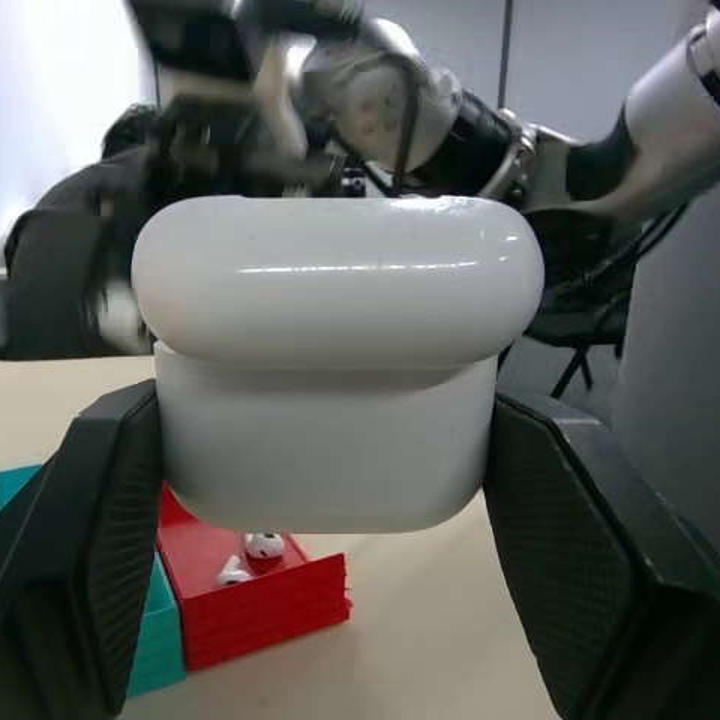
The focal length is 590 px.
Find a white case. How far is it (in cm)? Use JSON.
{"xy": [327, 360], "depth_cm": 7.9}
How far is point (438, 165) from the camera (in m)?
0.33
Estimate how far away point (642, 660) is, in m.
0.06
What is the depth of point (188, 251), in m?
0.08
